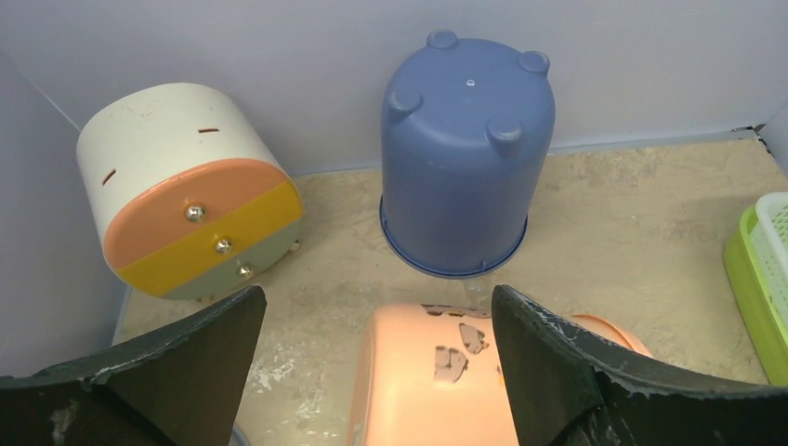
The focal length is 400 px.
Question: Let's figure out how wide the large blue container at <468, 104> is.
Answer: 19.0 centimetres

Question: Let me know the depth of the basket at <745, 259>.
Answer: 54.5 centimetres

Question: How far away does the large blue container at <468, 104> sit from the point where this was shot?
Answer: 42.4 centimetres

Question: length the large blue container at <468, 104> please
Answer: 32.8 centimetres

